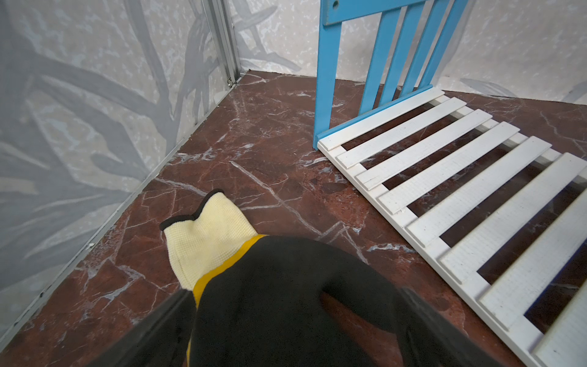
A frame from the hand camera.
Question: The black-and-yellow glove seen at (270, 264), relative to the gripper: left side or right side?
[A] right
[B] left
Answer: [B]

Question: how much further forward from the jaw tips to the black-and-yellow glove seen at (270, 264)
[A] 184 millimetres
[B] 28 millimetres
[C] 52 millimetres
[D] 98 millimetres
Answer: [C]

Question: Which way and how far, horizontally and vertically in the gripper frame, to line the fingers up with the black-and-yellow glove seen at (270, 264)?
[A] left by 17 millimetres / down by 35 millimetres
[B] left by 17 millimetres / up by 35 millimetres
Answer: [A]

